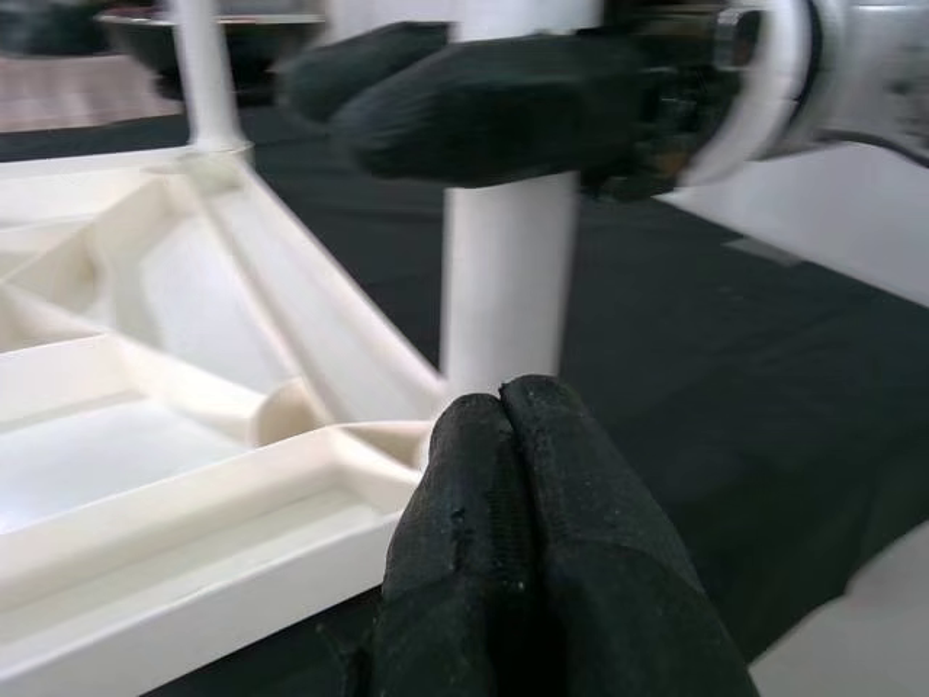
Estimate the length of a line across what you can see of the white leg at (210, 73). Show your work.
Physical size ≈ 4.2 cm
Edges: (184, 78), (230, 71)
Size in pixels = √((230 − 184)² + (78 − 71)²) = 47 px
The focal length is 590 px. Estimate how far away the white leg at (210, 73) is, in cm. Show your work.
Depth = focal length × physical size / size in pixels = 590 × 4.2 / 47 = 52.7 cm
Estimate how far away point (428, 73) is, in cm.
11.4
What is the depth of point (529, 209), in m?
0.158
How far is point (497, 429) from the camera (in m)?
0.079
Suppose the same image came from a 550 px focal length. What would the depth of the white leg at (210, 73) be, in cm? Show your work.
Depth = focal length × physical size / size in pixels = 550 × 4.2 / 47 = 49.1 cm
